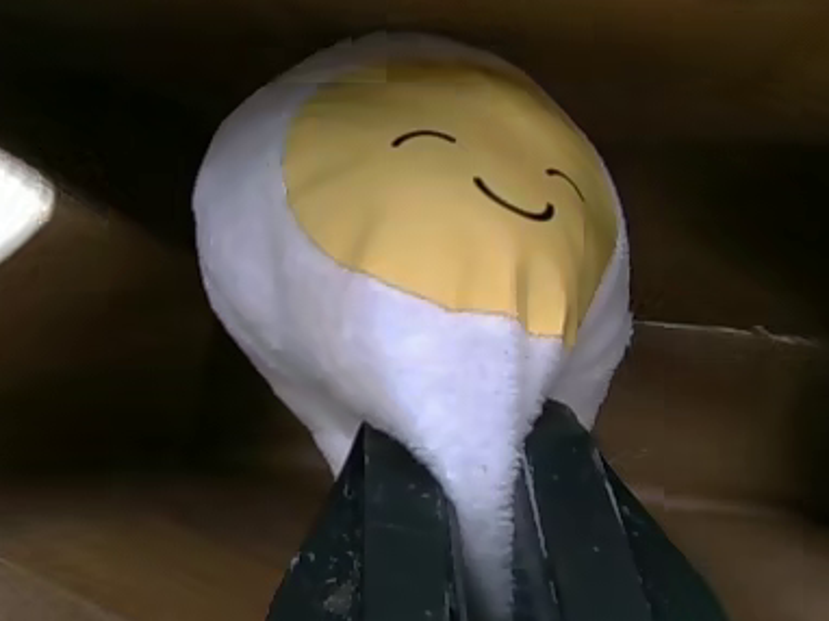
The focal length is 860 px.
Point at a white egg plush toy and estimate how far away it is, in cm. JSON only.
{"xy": [413, 237], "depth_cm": 8.2}
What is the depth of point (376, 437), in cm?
7.7
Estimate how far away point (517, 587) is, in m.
0.069
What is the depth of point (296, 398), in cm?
9.4
